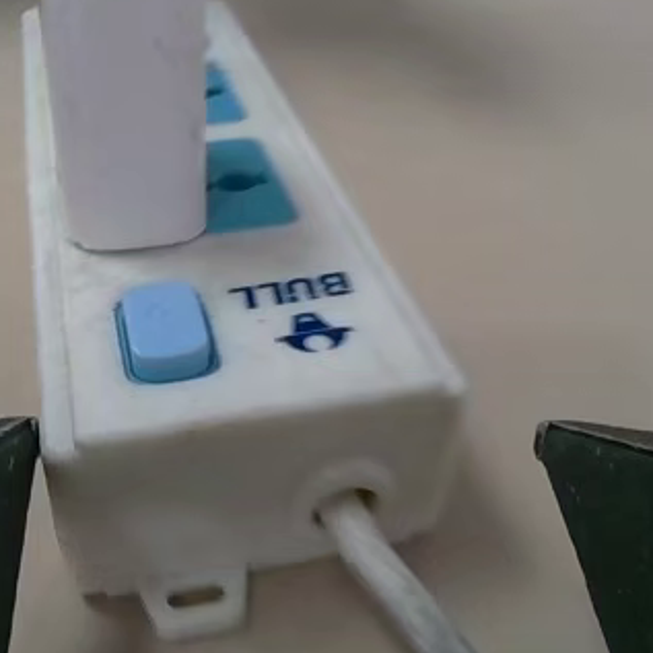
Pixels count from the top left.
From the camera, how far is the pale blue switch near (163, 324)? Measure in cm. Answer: 12
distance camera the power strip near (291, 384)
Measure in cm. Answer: 11
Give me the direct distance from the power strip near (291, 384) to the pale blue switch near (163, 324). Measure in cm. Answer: 2
